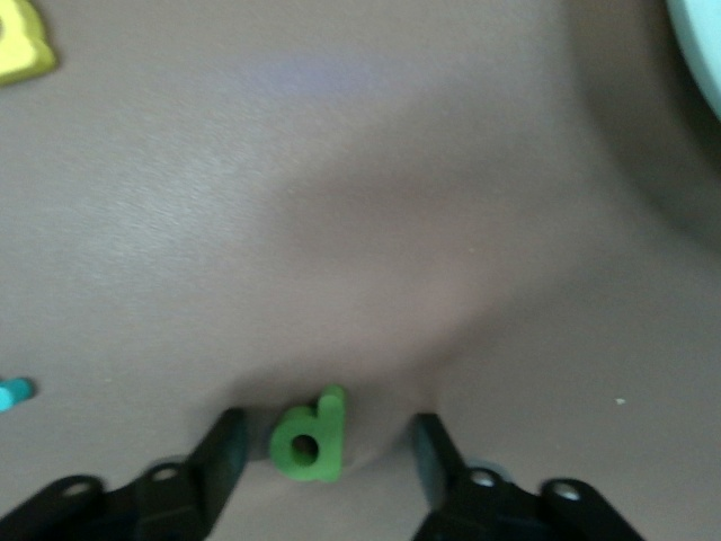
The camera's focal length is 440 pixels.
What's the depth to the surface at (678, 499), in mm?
153

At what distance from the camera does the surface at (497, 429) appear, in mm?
149

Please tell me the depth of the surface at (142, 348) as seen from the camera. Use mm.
147

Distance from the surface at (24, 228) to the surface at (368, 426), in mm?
131

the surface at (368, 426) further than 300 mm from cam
nope

